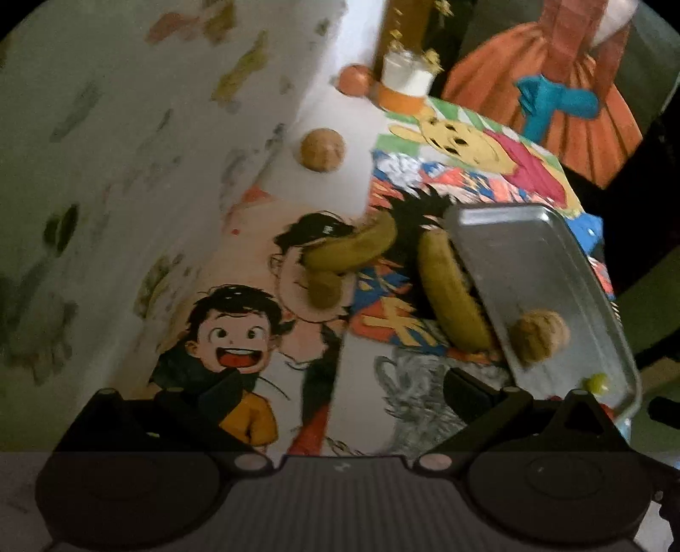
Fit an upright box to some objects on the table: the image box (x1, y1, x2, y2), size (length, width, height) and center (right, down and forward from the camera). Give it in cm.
small brown fruit: [510, 309, 570, 364]; [5.1, 3.9, 4.5]; [17.5, 5.6, 24.0] cm
yellow banana: [418, 228, 493, 352]; [11.7, 3.7, 3.0]; [9.2, 1.4, 26.4] cm
small brown fruit: [306, 270, 343, 310]; [2.7, 2.7, 2.2]; [-1.2, 1.1, 25.5] cm
yellow banana: [302, 210, 397, 273]; [9.6, 3.5, 2.8]; [1.4, -2.2, 27.8] cm

